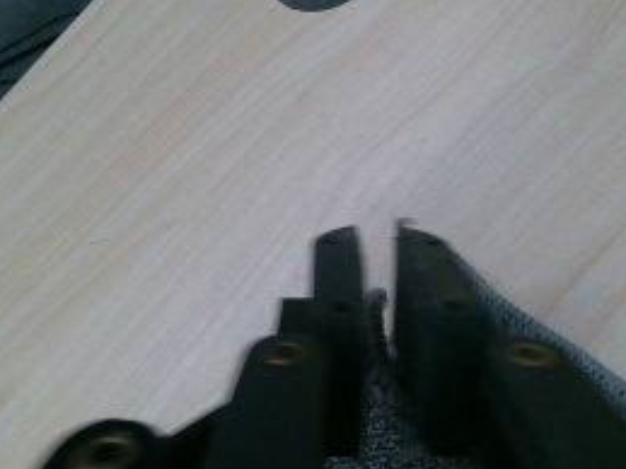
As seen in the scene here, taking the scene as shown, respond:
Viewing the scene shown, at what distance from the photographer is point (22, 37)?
4.113ft

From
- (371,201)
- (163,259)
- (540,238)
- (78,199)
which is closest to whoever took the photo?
(540,238)

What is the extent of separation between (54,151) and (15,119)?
0.104ft

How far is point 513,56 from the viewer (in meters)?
0.174

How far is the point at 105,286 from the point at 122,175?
0.149 feet

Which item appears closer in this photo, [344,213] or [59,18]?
[344,213]

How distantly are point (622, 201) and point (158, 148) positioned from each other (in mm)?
166

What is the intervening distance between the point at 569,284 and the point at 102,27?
22.2 cm

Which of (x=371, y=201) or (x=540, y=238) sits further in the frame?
(x=371, y=201)

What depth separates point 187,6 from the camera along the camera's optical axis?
229mm

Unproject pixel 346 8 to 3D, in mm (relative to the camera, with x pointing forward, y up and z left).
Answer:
(202, 86, -13)

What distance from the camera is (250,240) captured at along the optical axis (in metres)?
0.187

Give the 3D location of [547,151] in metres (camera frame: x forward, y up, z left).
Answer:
(0.162, 0.026, -0.073)

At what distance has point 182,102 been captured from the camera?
0.215m

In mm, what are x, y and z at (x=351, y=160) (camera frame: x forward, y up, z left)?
(183, 25, -14)

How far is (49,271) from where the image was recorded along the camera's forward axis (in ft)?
0.696

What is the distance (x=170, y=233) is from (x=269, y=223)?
0.132 ft

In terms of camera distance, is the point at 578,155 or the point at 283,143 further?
the point at 283,143

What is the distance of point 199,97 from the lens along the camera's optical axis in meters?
0.212

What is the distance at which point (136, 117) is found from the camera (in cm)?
22.0

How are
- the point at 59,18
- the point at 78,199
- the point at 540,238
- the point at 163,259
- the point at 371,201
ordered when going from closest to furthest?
1. the point at 540,238
2. the point at 371,201
3. the point at 163,259
4. the point at 78,199
5. the point at 59,18

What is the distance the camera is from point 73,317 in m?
0.202

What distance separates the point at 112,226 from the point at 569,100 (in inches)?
6.71
